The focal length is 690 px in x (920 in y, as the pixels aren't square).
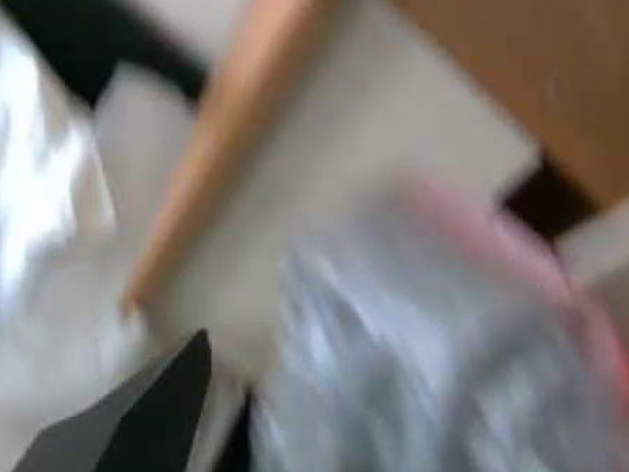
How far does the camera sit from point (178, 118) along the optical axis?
2.821ft

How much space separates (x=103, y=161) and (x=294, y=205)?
347 millimetres

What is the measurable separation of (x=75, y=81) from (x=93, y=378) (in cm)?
30.7

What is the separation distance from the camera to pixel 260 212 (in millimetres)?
514

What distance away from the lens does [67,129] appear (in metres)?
0.80

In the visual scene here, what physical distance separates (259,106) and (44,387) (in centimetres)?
35.5

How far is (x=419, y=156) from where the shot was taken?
0.44m

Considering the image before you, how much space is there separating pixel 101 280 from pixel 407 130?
40.7 cm

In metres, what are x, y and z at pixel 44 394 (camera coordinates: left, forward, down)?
(0.234, 0.665, 0.105)

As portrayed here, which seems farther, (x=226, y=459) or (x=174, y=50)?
(x=174, y=50)

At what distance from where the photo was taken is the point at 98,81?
87.1cm

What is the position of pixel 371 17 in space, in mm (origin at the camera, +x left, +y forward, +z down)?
(-32, 383, -92)

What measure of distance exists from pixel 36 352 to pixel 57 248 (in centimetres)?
8.3

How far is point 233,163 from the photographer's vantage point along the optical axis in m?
0.47

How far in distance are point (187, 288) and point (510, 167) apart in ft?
0.96

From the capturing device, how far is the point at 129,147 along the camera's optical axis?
0.81m

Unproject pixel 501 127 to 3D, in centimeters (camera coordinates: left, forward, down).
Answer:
(-11.4, 40.7, -5.0)

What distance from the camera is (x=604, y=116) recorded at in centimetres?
44.3

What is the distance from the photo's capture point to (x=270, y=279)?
1.852 ft
